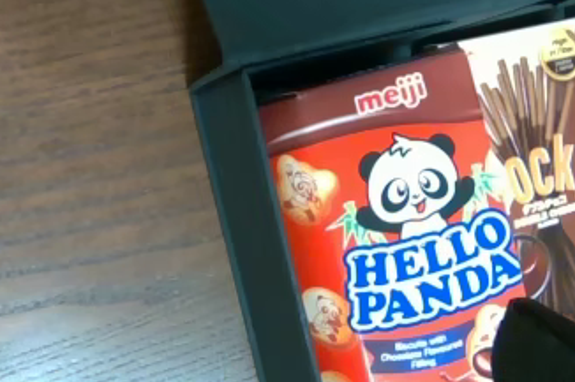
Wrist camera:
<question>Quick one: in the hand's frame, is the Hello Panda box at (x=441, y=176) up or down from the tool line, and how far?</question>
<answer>22 mm down.</answer>
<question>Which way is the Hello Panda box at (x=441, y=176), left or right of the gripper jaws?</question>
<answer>Right.</answer>
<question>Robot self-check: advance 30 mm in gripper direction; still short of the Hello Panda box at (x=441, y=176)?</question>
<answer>Yep.</answer>
